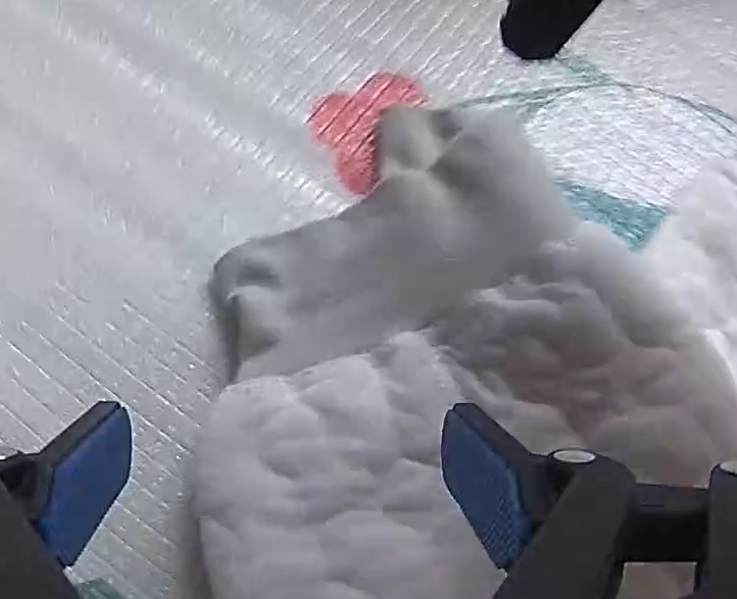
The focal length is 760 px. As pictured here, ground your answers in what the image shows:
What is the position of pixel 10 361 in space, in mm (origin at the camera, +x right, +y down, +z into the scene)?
(-120, 22, 235)

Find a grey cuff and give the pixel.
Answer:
(396, 260)

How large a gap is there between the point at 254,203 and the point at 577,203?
0.428 ft

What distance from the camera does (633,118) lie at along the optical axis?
32.9 cm

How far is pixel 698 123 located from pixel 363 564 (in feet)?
0.840

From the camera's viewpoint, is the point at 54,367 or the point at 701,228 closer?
the point at 54,367

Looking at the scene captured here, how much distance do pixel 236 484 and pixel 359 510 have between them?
0.040 metres

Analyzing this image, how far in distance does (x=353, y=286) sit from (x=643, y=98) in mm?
179

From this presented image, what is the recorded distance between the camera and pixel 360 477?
0.238 m

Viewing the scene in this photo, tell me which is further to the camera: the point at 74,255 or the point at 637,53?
the point at 637,53

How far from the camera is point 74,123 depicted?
0.276m

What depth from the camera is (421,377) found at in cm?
24.9

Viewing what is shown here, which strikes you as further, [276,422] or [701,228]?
[701,228]

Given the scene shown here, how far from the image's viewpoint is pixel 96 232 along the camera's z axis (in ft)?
0.851

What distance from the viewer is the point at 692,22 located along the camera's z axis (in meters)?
0.369

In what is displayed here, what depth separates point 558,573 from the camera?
0.076 metres

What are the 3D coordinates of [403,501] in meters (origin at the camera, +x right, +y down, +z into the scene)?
(0.012, 0.064, 0.236)

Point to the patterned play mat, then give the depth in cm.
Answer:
(41, 118), 27.4 cm

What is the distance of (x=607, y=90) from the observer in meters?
0.334
